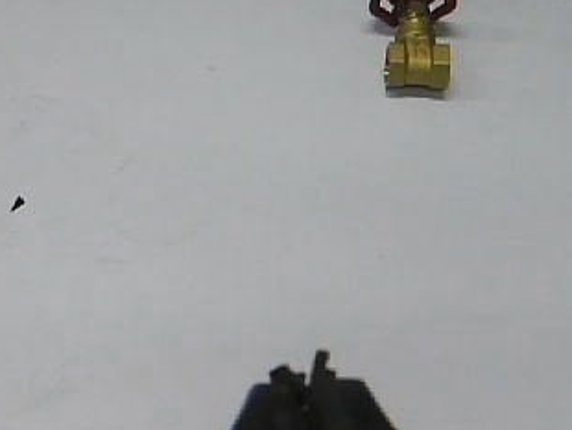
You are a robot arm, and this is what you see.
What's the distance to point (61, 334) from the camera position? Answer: It's roughly 38.0 centimetres from the lens.
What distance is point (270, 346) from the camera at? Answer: Looks like 38.1 centimetres.
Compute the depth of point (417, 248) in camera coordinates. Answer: I'd estimate 42.3 centimetres.
